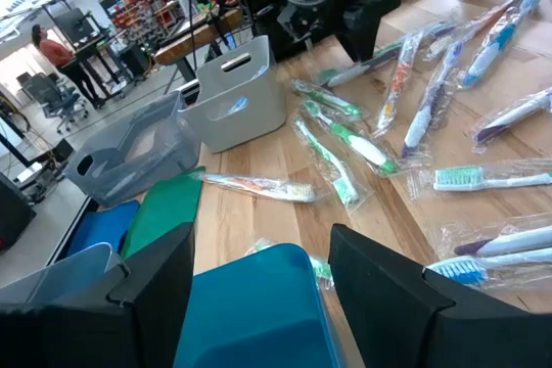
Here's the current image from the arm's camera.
what's the forward distance to the teal bin at (x=255, y=308) from the fingertips along the gripper's axis 0.085 m
Should the arm shift up or down, in the image from its camera, to be aimed at the teal bin at (x=255, y=308)? down
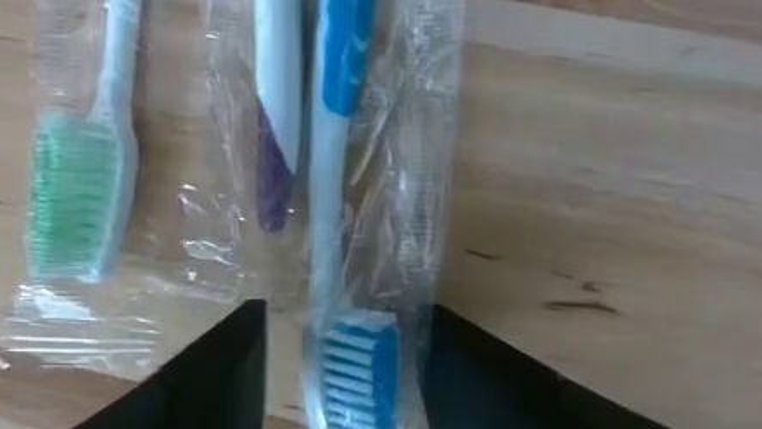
Should the arm shift up or down, in the image from its camera, to be aimed at the wrapped toothbrushes at (x=337, y=160)? up
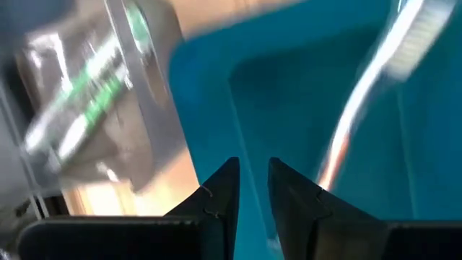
Should the arm shift up or down, in the image from its camera, to be aimed at the teal bin at (x=303, y=108)? up
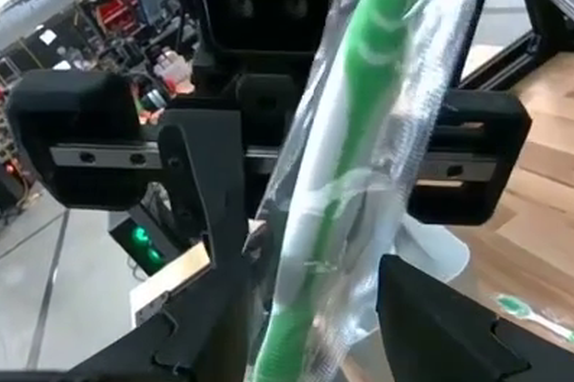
Should the arm shift up or down, in the image from its camera, to be aimed at the wrapped green toothbrush at (x=344, y=151)? up
